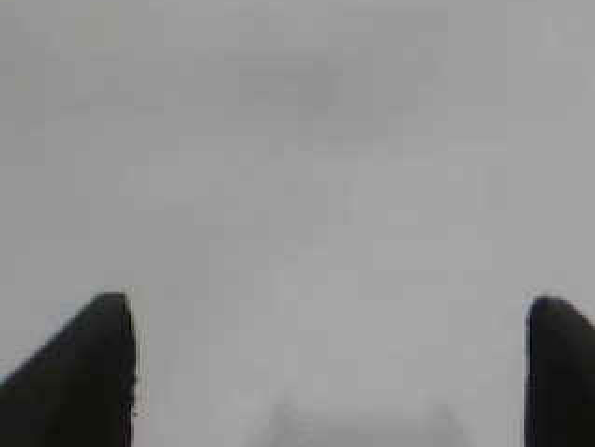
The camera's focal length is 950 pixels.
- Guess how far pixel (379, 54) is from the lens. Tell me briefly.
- 0.397 metres, roughly.
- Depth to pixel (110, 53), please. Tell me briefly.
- Close to 0.404 metres.
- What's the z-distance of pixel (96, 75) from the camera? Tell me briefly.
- Its depth is about 0.401 metres.
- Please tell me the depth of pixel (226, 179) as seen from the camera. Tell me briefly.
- Roughly 0.385 metres.
